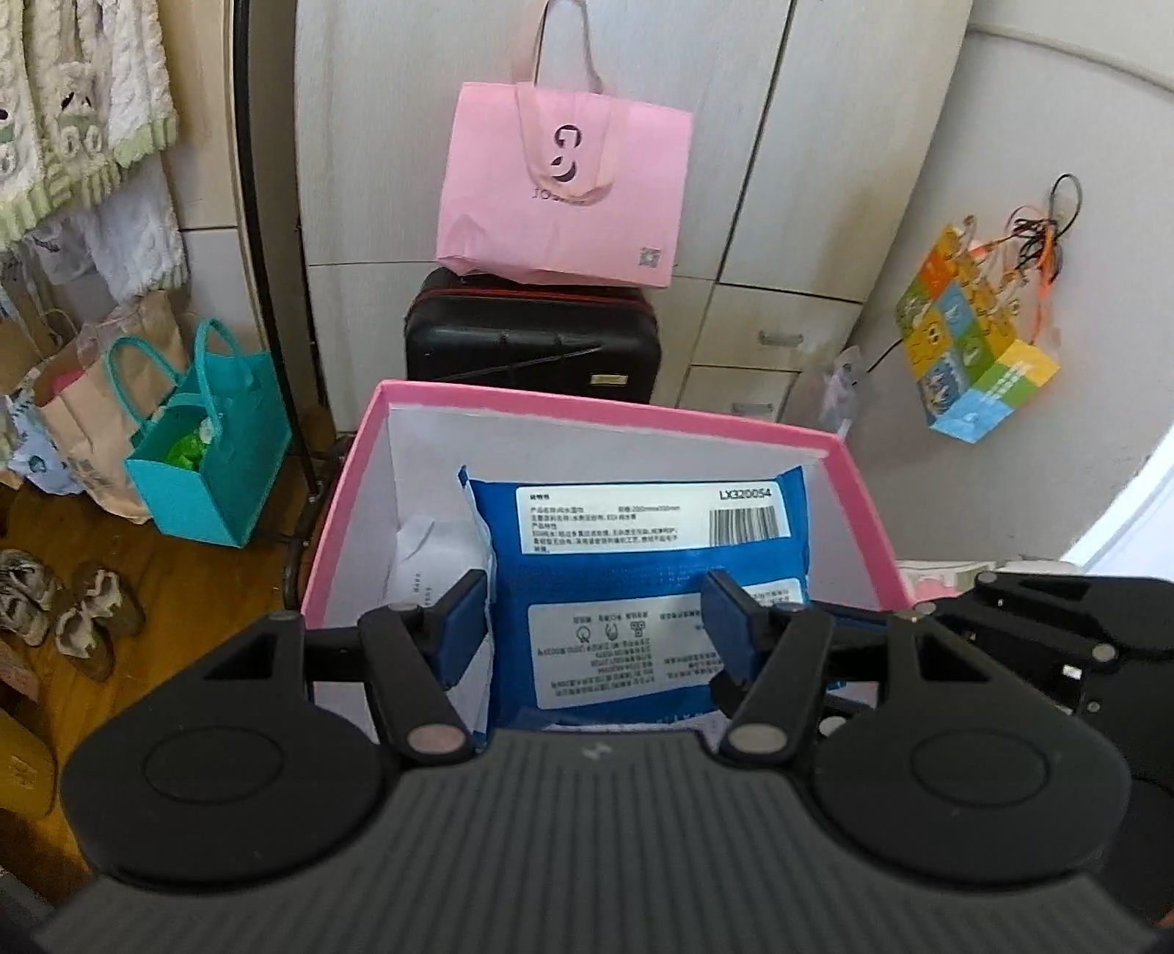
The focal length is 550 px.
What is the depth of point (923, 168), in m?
0.789
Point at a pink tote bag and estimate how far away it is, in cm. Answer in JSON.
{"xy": [566, 190], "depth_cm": 64.3}
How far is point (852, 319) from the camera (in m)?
1.011
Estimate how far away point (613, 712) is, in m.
0.138
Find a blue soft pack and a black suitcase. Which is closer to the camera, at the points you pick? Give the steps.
Blue soft pack: pixel (632, 558), depth ≈ 15.4 cm
Black suitcase: pixel (536, 344), depth ≈ 69.3 cm
Comparison: 15.4 < 69.3
Answer: blue soft pack
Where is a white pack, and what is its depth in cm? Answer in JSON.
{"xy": [430, 566], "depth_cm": 26.5}
